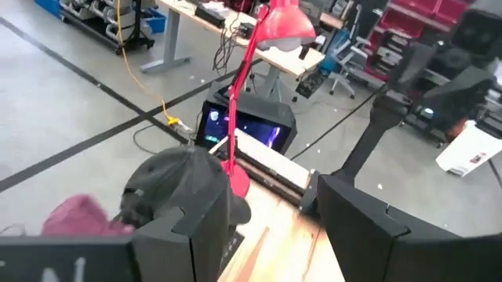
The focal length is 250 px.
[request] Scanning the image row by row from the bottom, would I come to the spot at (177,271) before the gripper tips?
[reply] yes
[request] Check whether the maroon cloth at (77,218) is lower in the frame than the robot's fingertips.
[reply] yes
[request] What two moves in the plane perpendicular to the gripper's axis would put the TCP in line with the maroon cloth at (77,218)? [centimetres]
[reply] 17.4 cm left and 9.0 cm down
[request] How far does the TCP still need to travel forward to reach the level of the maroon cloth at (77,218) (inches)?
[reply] 3.9 in
